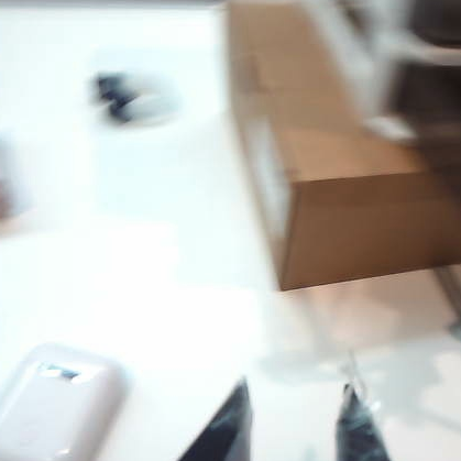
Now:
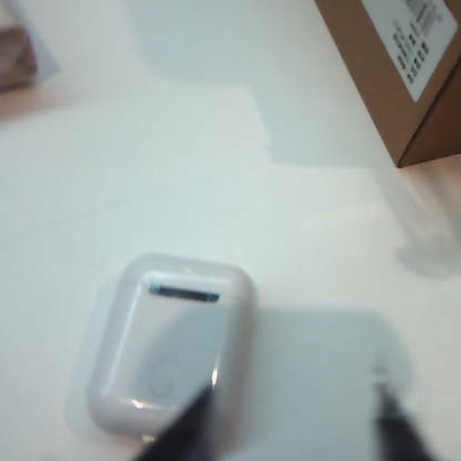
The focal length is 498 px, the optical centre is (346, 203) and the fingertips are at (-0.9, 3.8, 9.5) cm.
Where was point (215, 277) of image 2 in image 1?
[91, 364]
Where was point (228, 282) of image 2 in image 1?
[102, 368]
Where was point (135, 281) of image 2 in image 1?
[32, 362]
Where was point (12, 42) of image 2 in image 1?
out of view
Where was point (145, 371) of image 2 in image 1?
[19, 426]
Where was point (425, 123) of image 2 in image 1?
[288, 257]
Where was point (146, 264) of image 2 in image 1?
[44, 350]
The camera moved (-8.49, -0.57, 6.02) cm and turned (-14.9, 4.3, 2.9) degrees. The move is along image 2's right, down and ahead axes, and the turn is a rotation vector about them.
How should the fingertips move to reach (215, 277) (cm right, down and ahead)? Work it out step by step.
Match in image 1: (91, 364)
Lens distortion: small
Corrected for the turn = (91, 364) rotated by (14.9, -4.3, -2.9) degrees = (62, 246)
Disparity in x = 62 − 215 = -153 px
Pixels from centre = 62 − 346 = -284 px
Depth = (focal length × move right − pixels from centre × move ahead) / disparity = (498 × (-8.49) − (-284) × 6.02) / (-153) = (-4228.02 − (-1709.68)) / (-153) = -2518.34 / (-153) = 16.5 cm
Right of the camera = (x − centre x) × depth / focal length = (215 − 346) × 16.5 / 498 = -4.3 cm
Down from the camera = (y − centre y) × depth / focal length = (277 − 203) × 16.5 / 498 = 2.5 cm
Offset = (right, down, depth) − fingertips = (-4.3, 2.5, 16.5) − (-0.9, 3.8, 9.5) = (-3.4, -1.3, 7.0) cm
Between the fingers? no
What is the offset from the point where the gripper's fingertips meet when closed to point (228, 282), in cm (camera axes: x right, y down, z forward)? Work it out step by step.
Match in image 1: (102, 368)
Lens distortion: small
Corrected for the turn = (102, 368) rotated by (14.9, -4.3, -2.9) degrees = (74, 249)
Disparity in x = 74 − 228 = -154 px
Pixels from centre = 74 − 346 = -272 px
Depth = (focal length × move right − pixels from centre × move ahead) / disparity = (498 × (-8.49) − (-272) × 6.02) / (-154) = (-4228.02 − (-1637.44)) / (-154) = -2590.58 / (-154) = 16.8 cm
Right of the camera = (x − centre x) × depth / focal length = (228 − 346) × 16.8 / 498 = -4.0 cm
Down from the camera = (y − centre y) × depth / focal length = (282 − 203) × 16.8 / 498 = 2.7 cm
Offset = (right, down, depth) − fingertips = (-4.0, 2.7, 16.8) − (-0.9, 3.8, 9.5) = (-3.1, -1.1, 7.3) cm
Between the fingers? no
